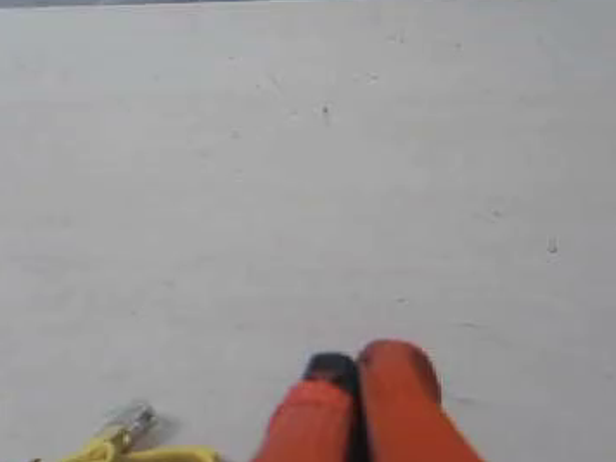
The z-distance from the camera to the spot at pixel x=118, y=151 is 522 mm.
Along the camera's viewing axis, the spot at pixel x=75, y=44 is 645 mm out.
The depth of the spot at pixel x=248, y=116 minus the depth of the spot at pixel x=589, y=213 comes out to 107 mm.
The camera sees the spot at pixel x=417, y=447 at a depth of 89 mm.
